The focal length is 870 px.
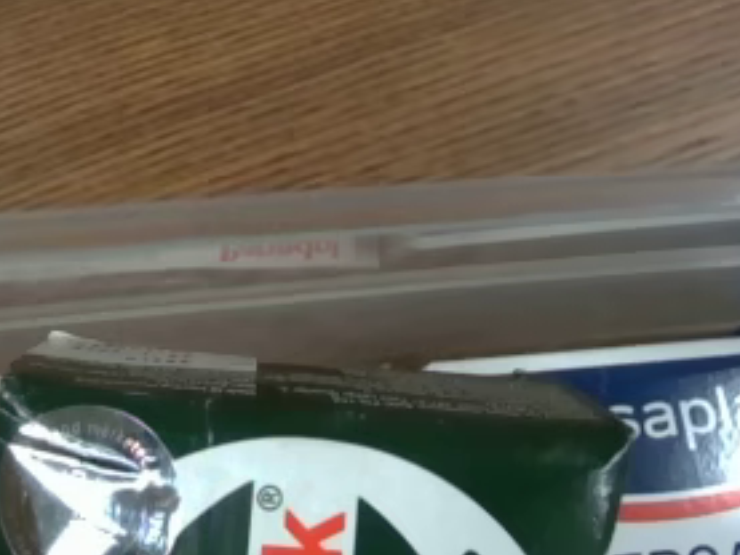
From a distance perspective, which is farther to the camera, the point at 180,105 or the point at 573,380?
the point at 180,105

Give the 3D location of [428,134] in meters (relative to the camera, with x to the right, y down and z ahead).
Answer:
(0.013, -0.033, 0.205)

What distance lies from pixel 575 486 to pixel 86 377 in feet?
0.154

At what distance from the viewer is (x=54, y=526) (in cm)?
7.7

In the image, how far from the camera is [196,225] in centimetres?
19.0

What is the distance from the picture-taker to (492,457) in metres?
0.081

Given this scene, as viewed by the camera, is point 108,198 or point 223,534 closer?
point 223,534

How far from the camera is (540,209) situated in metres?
0.205

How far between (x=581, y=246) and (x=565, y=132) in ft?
0.093

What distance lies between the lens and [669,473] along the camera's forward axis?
0.489 ft

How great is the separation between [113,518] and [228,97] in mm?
137

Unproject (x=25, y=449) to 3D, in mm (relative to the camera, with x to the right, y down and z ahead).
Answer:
(-32, 16, 77)

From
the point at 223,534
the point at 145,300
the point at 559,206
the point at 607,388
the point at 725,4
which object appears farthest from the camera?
the point at 725,4

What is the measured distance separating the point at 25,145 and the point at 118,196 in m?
0.024

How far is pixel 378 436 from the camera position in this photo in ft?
0.263

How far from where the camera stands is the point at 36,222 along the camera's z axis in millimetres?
184

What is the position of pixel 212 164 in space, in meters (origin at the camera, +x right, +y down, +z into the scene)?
(-0.036, -0.025, 0.194)

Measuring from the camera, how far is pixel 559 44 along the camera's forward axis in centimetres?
21.6

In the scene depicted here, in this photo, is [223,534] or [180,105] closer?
[223,534]

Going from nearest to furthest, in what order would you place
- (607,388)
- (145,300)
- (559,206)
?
(607,388), (145,300), (559,206)

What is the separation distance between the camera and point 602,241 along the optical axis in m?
0.205

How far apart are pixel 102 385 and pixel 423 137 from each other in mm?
138

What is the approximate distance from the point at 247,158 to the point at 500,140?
5.9cm
